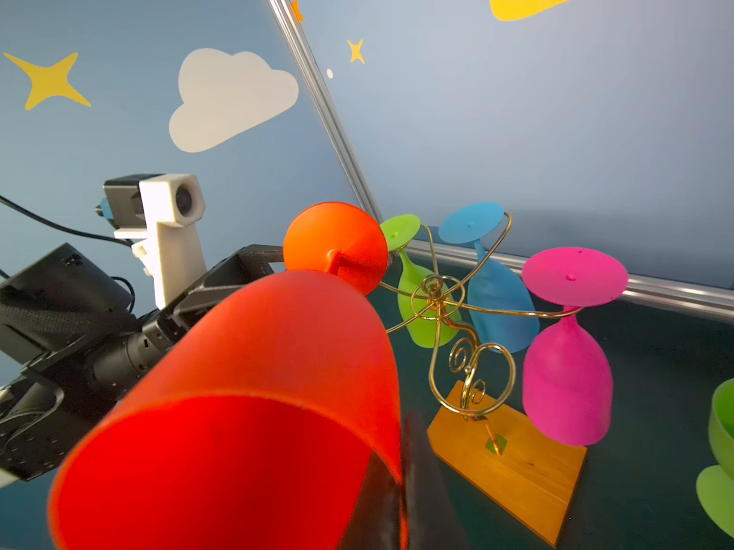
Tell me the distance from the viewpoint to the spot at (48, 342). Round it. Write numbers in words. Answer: twenty-five centimetres
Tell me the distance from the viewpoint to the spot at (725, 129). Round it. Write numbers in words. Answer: thirty-three centimetres
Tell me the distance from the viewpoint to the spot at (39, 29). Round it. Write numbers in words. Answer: fifty-one centimetres
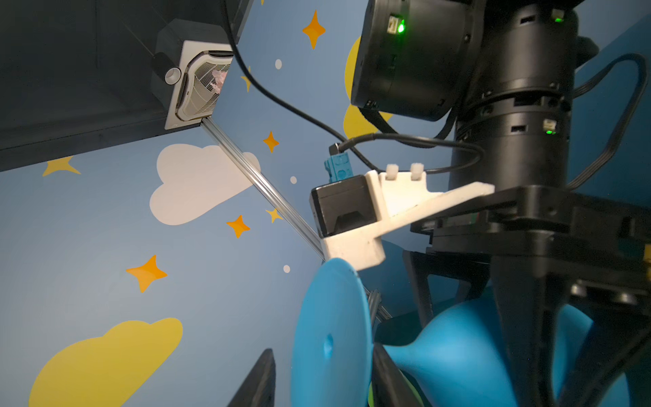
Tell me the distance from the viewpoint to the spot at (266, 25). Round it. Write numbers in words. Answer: fifty-eight centimetres
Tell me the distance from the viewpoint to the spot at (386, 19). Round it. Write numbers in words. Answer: eleven centimetres
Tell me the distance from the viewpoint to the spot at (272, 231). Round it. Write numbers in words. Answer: seventy-five centimetres
